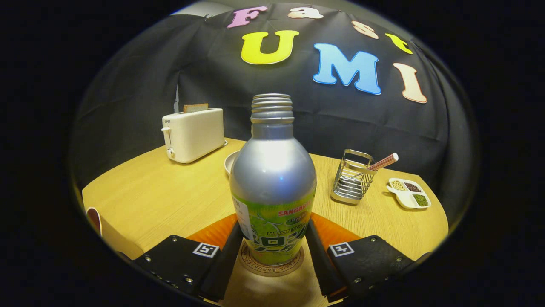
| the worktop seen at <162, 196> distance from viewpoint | 8.5 inches |
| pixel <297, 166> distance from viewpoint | 3.2 inches |
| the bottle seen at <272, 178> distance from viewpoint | 3.0 inches |
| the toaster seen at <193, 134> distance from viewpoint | 14.1 inches |
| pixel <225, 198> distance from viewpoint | 9.7 inches |
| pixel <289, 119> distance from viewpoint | 3.3 inches |
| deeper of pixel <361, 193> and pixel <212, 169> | pixel <212, 169> |
